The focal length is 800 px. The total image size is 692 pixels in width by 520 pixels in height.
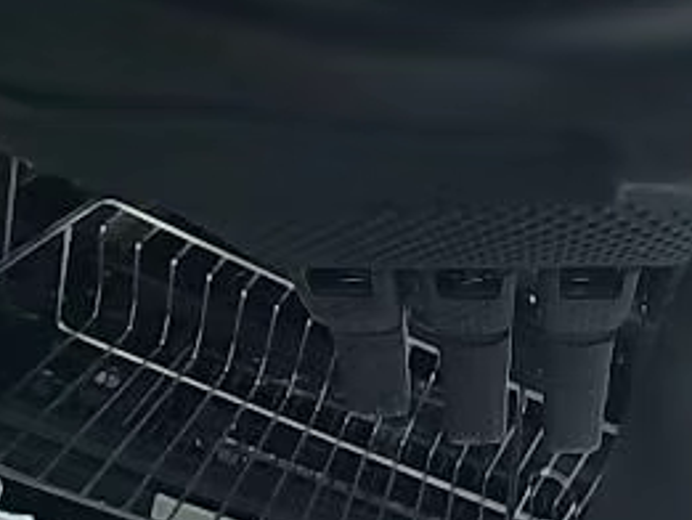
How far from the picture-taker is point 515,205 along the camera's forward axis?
0.072 meters

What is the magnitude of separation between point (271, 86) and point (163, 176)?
0.054 feet

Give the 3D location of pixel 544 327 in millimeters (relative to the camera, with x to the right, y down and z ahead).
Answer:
(33, 11, 134)

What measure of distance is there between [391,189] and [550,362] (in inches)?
3.34

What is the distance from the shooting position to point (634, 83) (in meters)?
0.053

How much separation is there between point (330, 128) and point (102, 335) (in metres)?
0.507

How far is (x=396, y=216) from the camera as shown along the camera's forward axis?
77 mm

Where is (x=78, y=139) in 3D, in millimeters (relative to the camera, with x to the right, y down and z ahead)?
(-19, -8, 70)

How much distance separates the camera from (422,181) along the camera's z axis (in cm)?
6.9

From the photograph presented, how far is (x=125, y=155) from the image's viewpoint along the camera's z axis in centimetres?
7.1

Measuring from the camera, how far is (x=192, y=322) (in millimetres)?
535

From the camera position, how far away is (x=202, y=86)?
2.43 inches

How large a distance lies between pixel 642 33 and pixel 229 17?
25 millimetres

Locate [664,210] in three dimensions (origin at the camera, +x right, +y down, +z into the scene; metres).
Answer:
(0.029, -0.005, 0.071)

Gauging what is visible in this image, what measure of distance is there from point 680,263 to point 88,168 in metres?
0.056

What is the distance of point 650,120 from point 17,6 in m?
0.041

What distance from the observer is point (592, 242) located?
0.081 metres

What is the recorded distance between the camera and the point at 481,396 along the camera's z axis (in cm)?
16.1
